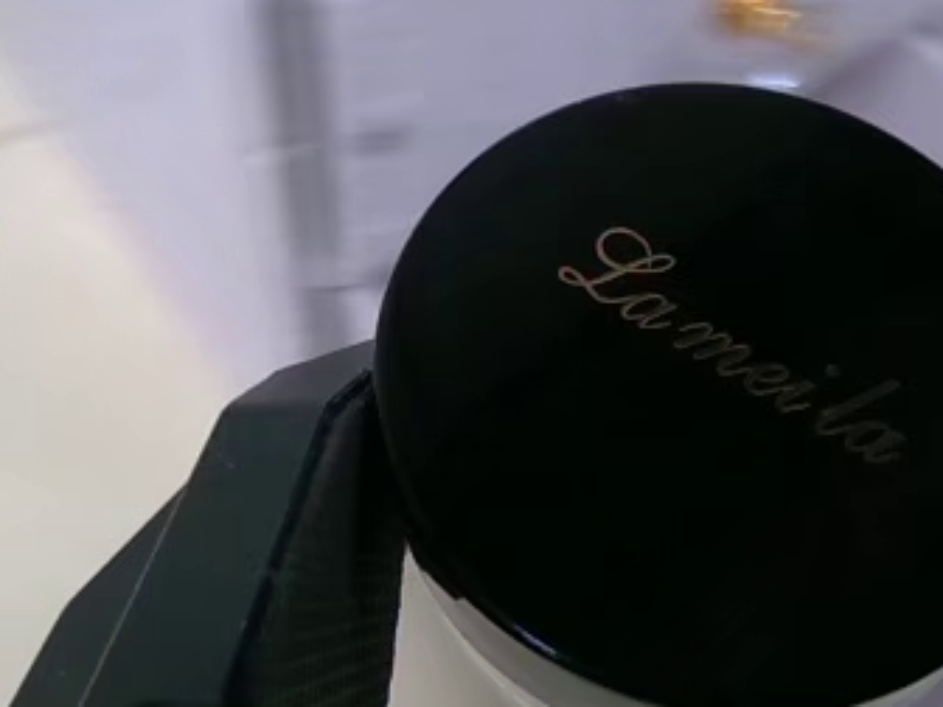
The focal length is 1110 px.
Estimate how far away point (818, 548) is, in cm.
7.5
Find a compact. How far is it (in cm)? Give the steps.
Pixel: (719, 368)
Endpoints: (511, 137), (919, 681)
Span in the image = √((919 − 511)² + (681 − 137)²) = 680 px
Real span ≈ 5.0 cm
Depth = focal length × real span ÷ span in the image = 1110 × 5.0 ÷ 680 = 8.2 cm
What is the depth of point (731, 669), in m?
0.071
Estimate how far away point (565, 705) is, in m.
0.077
